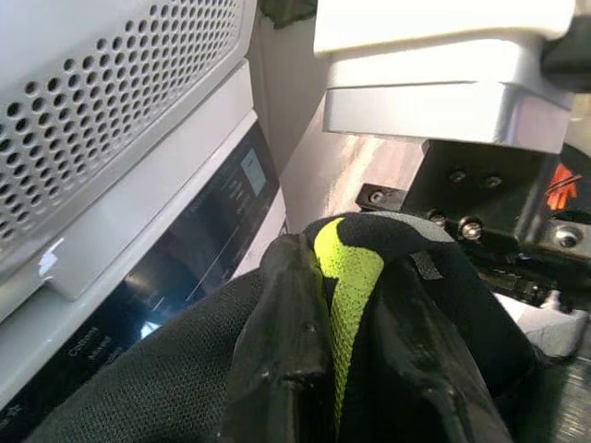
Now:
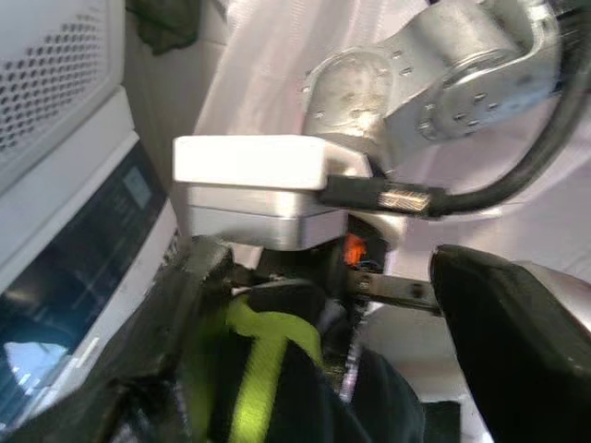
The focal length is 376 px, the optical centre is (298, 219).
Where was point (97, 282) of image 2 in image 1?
[208, 275]
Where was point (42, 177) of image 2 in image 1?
[168, 153]
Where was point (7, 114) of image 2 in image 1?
[145, 74]
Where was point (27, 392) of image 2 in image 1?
hidden
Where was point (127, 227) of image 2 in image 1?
[242, 215]
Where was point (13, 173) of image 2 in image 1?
[142, 146]
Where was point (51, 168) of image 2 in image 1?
[177, 143]
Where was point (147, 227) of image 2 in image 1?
[259, 217]
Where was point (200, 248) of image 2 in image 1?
on the gripper
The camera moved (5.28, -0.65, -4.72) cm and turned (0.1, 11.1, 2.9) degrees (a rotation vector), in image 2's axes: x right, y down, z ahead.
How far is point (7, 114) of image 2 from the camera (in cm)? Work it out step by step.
Match in image 1: (145, 74)
Lens distortion: small
Without the rotation = (145, 74) rotated by (-0.1, -11.1, -2.9) degrees = (43, 70)
Parallax in y = 70 - 114 = -44 px
Pixels from centre = 70 - 219 = -149 px
Depth = (focal length · move down - pixels from centre · move ahead) / parallax = (376 · (-0.65) - (-149) · (-4.72)) / (-44) = (-244.4 - 703.28) / (-44) = -947.68 / (-44) = 21.5 cm
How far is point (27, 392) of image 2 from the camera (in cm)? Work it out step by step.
Match in image 1: hidden, so can't triangulate
Estimated depth ≈ 27.6 cm
